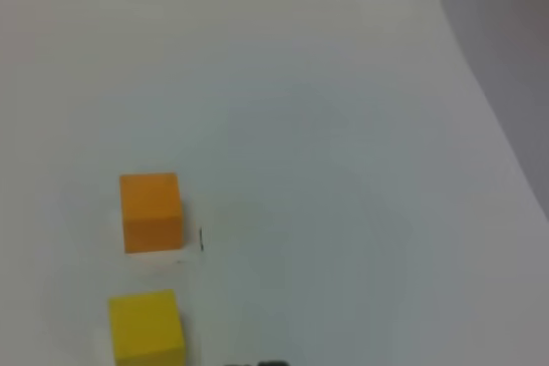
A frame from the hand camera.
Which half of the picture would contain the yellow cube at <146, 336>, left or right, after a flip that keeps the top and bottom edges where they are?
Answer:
Right
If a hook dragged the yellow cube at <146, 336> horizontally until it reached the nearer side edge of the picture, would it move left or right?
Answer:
Left
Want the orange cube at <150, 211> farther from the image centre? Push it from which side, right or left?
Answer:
Right
